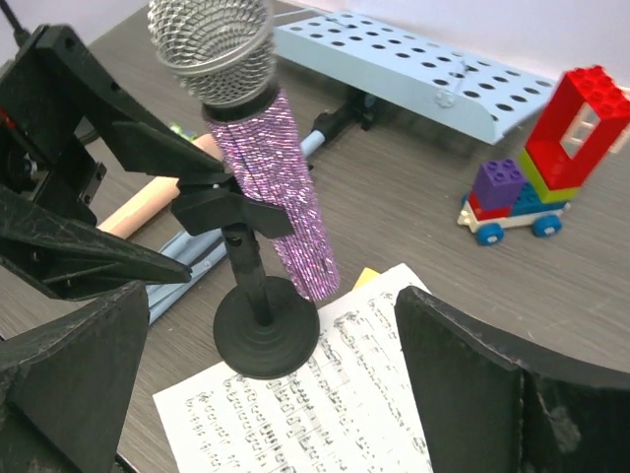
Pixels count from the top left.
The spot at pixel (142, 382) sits 41.0 cm from the camera.
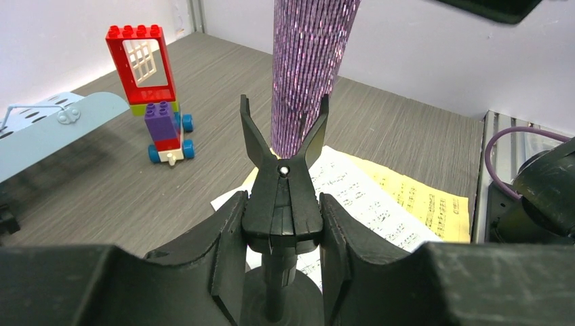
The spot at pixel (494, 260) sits 3.3 cm from the camera.
